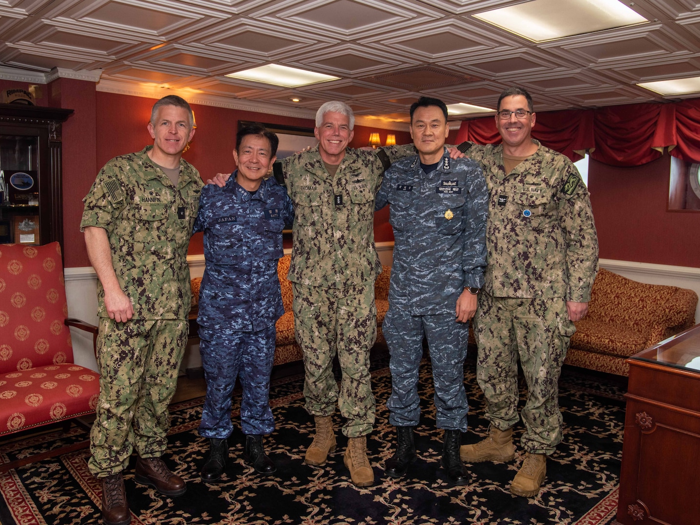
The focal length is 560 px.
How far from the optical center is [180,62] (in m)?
3.94

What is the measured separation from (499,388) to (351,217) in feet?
4.02

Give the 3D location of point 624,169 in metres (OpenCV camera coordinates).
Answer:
(2.82, -0.96, 5.77)

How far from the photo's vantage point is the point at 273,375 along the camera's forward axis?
190 inches

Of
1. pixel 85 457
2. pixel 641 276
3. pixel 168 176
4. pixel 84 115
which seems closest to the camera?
pixel 168 176

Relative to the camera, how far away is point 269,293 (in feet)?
9.54

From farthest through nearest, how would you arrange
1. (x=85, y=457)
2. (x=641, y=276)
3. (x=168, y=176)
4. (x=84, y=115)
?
(x=641, y=276) > (x=84, y=115) > (x=85, y=457) > (x=168, y=176)

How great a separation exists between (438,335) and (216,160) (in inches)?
133

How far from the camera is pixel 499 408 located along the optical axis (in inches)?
123

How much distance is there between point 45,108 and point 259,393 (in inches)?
101

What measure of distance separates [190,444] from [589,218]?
8.68 ft

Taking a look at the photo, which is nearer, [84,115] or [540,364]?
[540,364]

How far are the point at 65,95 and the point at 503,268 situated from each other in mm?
3443

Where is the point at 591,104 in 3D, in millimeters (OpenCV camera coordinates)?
(2312, -1517, 5380)

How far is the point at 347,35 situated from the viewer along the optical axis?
325 cm

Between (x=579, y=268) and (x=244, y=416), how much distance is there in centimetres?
192

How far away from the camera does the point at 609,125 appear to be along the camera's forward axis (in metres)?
5.51

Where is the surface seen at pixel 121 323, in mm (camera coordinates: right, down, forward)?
(-1057, 285, 2557)

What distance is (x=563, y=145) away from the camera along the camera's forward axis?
19.1 ft

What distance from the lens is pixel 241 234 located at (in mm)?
2818

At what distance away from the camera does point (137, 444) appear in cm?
282

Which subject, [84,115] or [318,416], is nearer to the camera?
[318,416]

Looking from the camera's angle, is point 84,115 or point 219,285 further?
point 84,115
